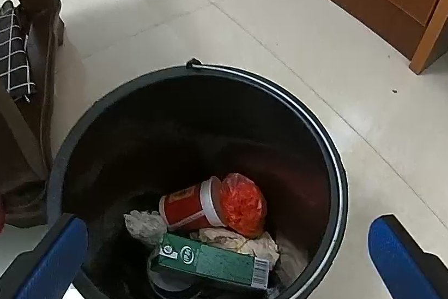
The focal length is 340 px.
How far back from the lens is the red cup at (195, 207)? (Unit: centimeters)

41.1 cm

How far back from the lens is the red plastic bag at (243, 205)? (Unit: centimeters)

38.8 cm

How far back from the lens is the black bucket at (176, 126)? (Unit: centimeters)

36.9 cm

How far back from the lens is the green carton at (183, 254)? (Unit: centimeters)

33.5 cm

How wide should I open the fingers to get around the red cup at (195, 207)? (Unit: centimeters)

5.6 cm

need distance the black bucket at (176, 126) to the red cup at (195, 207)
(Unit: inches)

4.4 in

